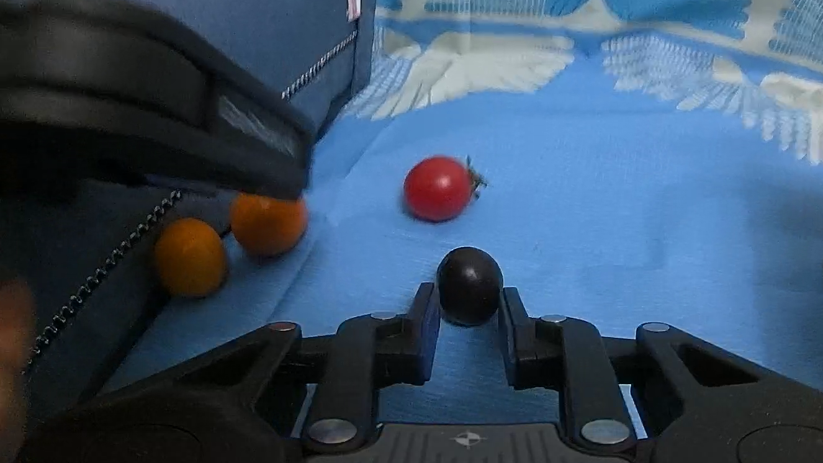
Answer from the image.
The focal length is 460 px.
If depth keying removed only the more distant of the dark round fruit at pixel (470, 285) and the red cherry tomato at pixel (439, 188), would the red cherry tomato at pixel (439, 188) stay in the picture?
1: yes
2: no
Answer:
2
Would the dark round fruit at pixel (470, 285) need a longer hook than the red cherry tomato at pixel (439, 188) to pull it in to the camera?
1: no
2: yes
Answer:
1
